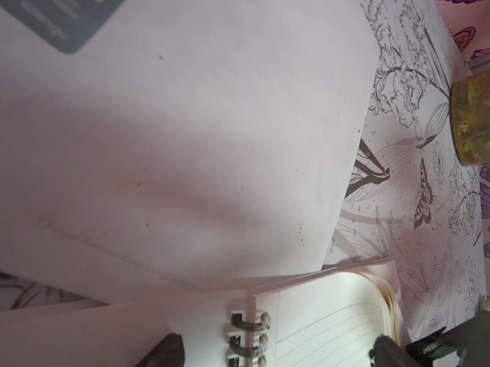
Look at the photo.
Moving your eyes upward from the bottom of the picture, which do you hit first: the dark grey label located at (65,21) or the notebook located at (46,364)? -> the notebook
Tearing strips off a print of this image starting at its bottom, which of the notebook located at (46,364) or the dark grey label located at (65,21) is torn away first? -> the notebook
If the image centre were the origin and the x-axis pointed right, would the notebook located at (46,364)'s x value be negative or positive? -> negative
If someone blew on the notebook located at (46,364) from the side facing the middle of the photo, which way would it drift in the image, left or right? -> left
